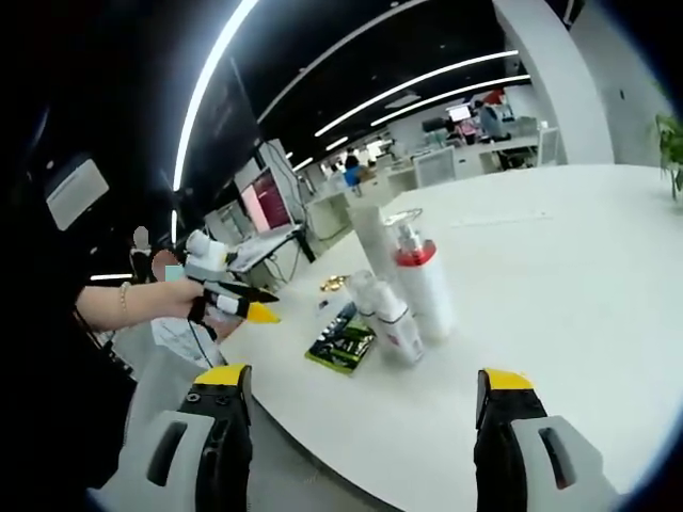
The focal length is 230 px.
closest to cam between the point at <385, 260> and the gold sachet seen at <335, 283>? Tell me briefly. Answer: The point at <385, 260>.
Which is farther from the spot the photo was taken from, the point at <524, 127> or the shorter bottle seen at <394, 317>? Tell me briefly. Answer: The point at <524, 127> is further.
What's the z-distance of the tall white tube seen at <376, 242> from the camera? Tell me briefly. Answer: The depth is 25.0 cm.
What distance separates the red collar seen at <417, 256> from the camera? Tell me briefly. Answer: Around 21.9 cm.
what depth is the point at <316, 363> at
Tell me briefly. Answer: The point at <316, 363> sits about 32.3 cm away.
